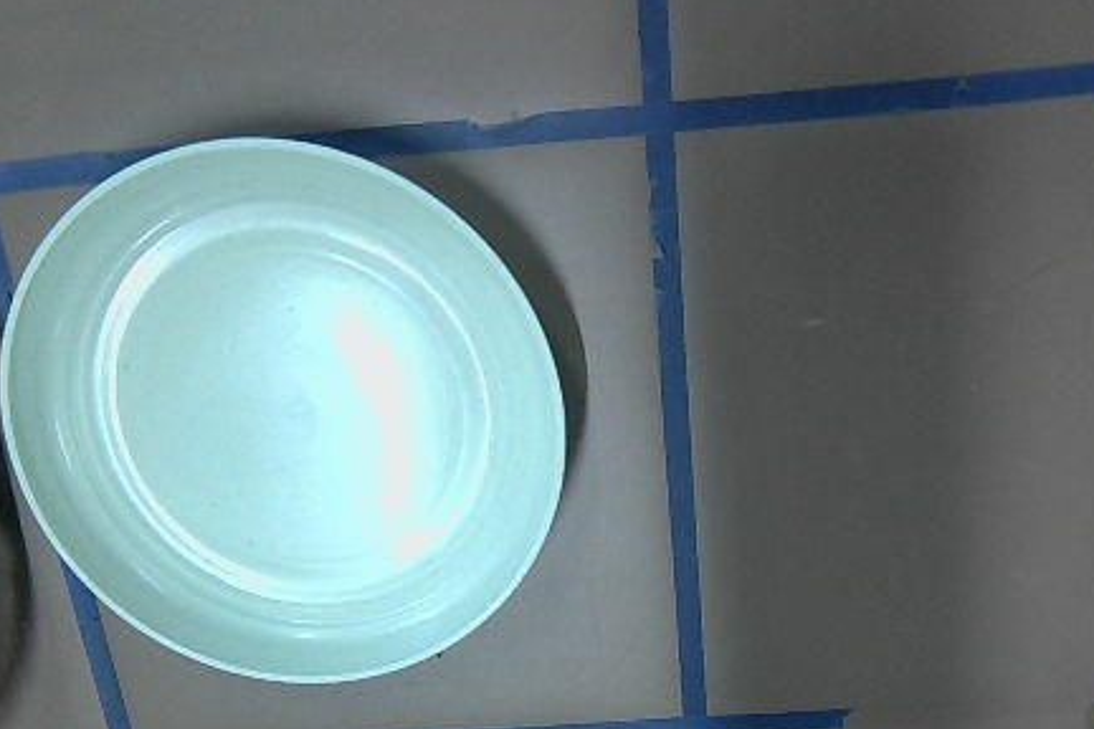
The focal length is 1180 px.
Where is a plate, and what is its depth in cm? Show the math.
Location: (282, 391)
Endpoints: (76, 204), (488, 616)
Span in pixels = √((488 - 76)² + (616 - 204)²) = 583 px
Actual span ≈ 19.5 cm
Depth = focal length · actual span / span in pixels = 1180 · 19.5 / 583 = 39.5 cm
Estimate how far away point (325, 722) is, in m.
0.483
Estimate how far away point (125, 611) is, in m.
0.437
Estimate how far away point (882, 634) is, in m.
0.462
